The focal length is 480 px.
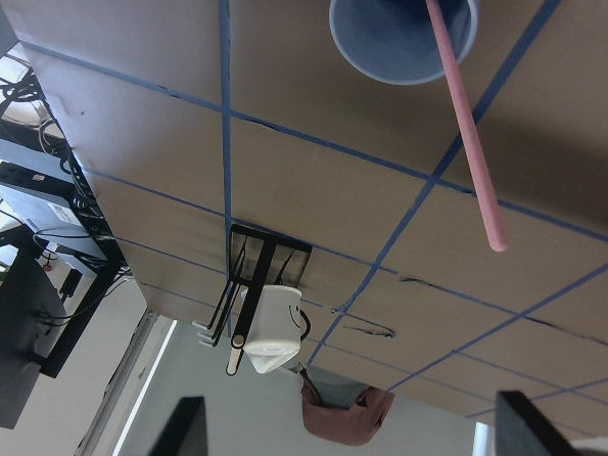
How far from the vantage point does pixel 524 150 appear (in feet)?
1.461

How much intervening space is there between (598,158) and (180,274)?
81.6 centimetres

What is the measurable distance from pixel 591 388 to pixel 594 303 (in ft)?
1.210

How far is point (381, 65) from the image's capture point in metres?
0.287

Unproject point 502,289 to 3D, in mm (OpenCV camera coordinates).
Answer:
(285, 89, 679)

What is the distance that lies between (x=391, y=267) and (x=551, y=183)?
29.2 cm

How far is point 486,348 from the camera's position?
88.3cm

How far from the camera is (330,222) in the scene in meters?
0.660

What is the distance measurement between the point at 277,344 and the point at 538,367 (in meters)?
0.533

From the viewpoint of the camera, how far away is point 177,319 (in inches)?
53.40

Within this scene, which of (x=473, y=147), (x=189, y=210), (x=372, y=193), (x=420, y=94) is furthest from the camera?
(x=189, y=210)

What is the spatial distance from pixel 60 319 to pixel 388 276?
35.53 inches

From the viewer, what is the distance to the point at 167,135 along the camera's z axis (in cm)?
59.8

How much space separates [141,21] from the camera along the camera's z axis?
1.475ft

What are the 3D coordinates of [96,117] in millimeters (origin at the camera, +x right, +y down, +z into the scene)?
(-262, -140, 608)

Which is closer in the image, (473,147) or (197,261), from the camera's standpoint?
(473,147)

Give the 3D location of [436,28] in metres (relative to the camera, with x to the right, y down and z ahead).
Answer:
(0.074, -0.111, 0.264)

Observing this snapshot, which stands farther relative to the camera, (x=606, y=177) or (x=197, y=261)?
(x=197, y=261)

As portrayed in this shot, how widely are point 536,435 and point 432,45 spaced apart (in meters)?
0.232

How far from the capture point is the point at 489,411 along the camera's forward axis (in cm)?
124.2

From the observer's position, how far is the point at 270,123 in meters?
0.520

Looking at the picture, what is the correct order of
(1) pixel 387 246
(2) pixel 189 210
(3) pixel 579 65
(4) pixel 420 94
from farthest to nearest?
(2) pixel 189 210 > (1) pixel 387 246 > (4) pixel 420 94 > (3) pixel 579 65

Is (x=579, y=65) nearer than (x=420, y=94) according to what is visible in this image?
Yes
